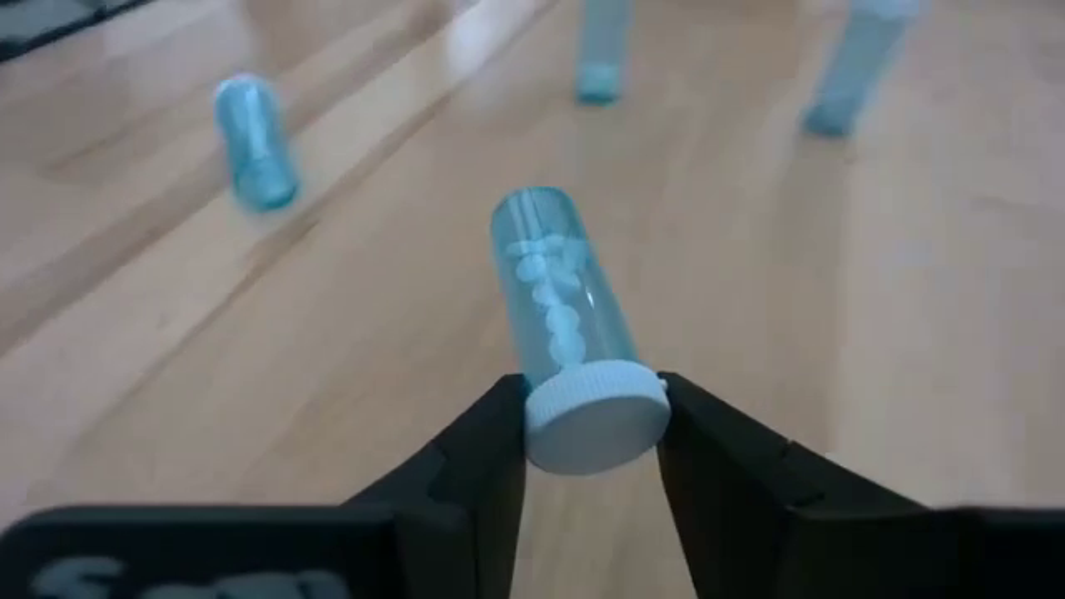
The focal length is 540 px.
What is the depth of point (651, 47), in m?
0.318
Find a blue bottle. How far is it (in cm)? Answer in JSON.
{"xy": [245, 100], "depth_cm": 21.9}
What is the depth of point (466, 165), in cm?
23.3
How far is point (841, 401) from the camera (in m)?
0.158
